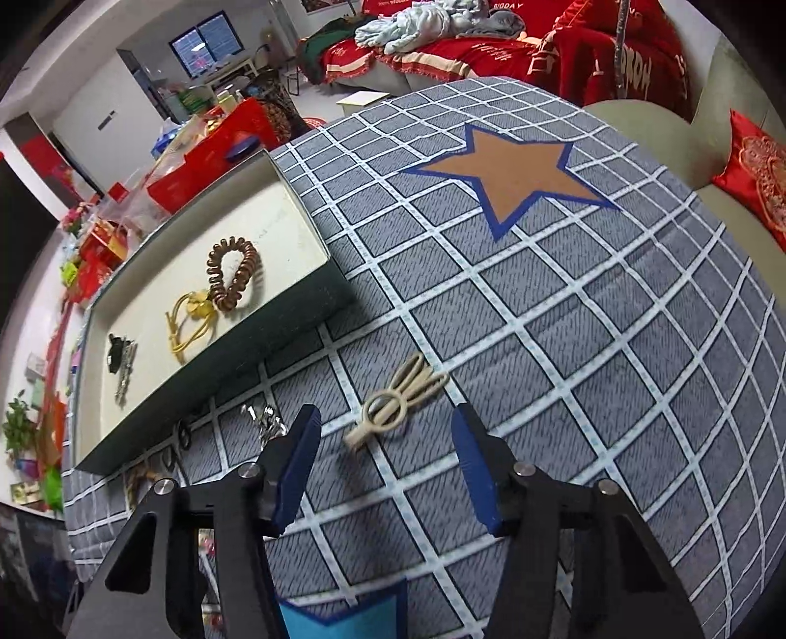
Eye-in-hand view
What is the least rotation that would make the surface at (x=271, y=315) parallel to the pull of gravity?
0 deg
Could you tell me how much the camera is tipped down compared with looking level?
58 deg
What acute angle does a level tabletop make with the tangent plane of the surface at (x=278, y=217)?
1 deg
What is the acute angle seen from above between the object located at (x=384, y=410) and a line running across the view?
45 deg
